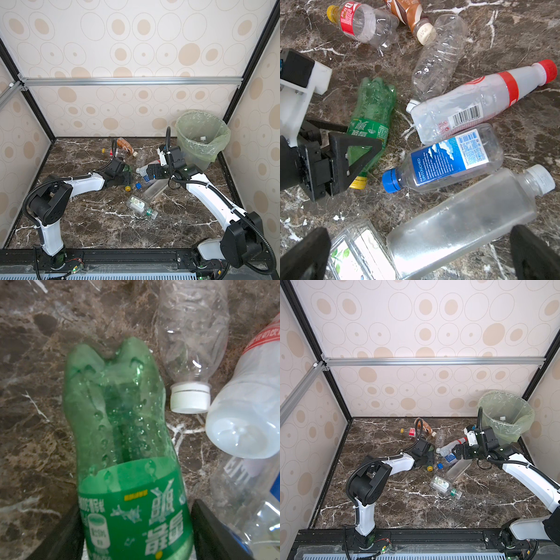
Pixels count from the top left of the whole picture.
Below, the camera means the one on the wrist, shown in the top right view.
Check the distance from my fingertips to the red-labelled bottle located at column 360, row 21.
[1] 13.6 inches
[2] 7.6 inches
[1]
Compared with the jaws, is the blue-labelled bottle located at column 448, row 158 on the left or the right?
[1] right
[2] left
[1]
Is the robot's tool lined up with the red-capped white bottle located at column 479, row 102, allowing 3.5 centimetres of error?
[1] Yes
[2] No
[2]
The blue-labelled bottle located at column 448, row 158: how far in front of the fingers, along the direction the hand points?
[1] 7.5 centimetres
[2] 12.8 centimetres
[2]
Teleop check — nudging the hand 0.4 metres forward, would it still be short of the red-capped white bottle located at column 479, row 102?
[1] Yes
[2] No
[2]
